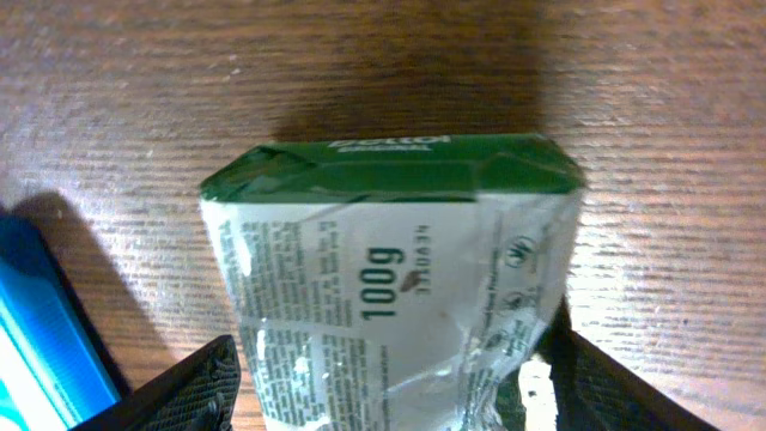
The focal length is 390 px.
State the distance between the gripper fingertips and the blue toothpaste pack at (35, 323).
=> Roughly 3.1 inches.
